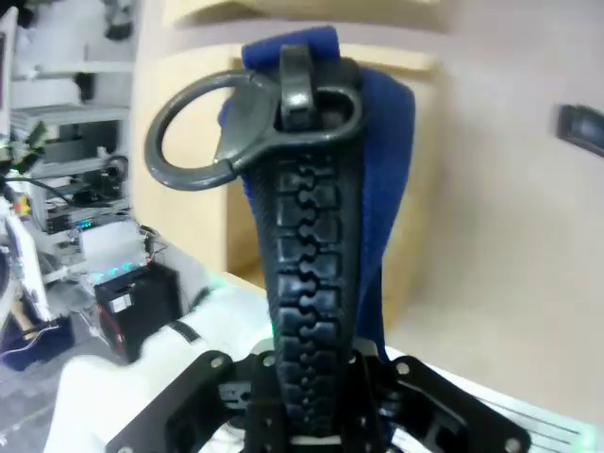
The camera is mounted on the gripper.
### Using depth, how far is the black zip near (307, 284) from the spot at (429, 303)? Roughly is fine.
About 0.30 metres

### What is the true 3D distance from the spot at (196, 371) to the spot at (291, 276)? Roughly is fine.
About 0.05 metres

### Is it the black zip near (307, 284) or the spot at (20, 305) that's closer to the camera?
The black zip near (307, 284)

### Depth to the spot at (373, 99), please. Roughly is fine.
About 0.09 metres

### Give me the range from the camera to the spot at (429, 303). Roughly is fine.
About 0.33 metres

